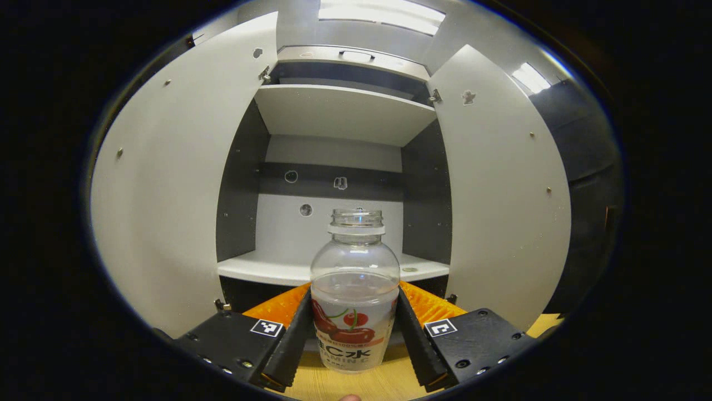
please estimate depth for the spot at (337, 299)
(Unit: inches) About 3.5 inches.
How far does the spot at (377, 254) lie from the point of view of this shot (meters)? About 0.105 meters.
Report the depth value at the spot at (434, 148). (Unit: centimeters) About 41.2 centimeters.
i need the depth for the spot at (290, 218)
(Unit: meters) About 0.508 meters.
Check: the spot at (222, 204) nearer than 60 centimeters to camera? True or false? True.
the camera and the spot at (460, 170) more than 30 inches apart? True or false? False.
